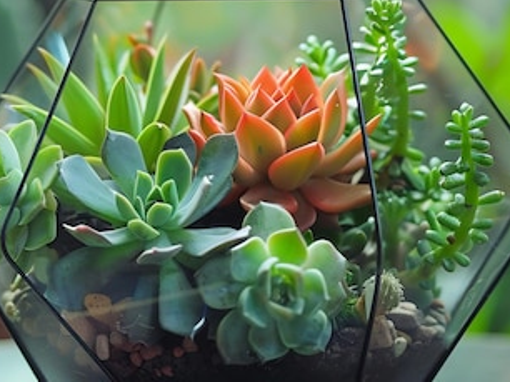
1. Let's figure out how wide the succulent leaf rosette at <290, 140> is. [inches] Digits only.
2.9
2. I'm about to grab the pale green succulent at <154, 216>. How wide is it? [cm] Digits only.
7.6
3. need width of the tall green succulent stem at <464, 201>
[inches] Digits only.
0.9
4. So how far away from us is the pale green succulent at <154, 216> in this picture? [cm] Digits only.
71.0
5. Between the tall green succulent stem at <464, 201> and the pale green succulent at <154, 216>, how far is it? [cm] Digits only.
13.8
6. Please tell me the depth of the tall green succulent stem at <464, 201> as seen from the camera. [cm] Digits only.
76.8
